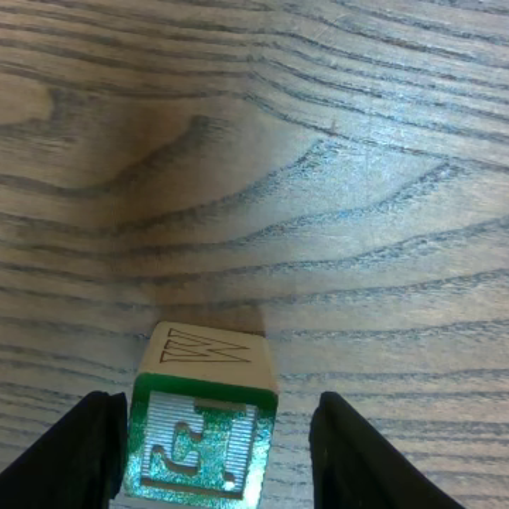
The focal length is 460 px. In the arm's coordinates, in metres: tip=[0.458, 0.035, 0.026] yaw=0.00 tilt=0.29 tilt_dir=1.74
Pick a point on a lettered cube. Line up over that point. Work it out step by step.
Lettered cube: pixel (205, 383)
Where the gripper would land: (197, 418)
Offset right in the picture ≈ 0.001 m
Offset up in the picture ≈ 0.007 m
Picture right, in the arm's axes = (cos(yaw), sin(yaw)) = (cos(0.00), sin(0.00)) = (1.000, 0.000)
Picture up, in the arm's axes = (-sin(yaw), cos(yaw)) = (0.000, 1.000)
Move = offset right × picture right + offset up × picture up = 0.001 × (1.000, 0.000) + 0.007 × (0.000, 1.000) = (0.001, 0.007) m
Target = tip + move = (0.458, 0.035) + (0.001, 0.007) = (0.459, 0.042) m
Length of the move = √(0.001² + 0.007²) = 0.007 m
Lined up before the move (within 0.02 m)? 0.007 < 0.02, so yes
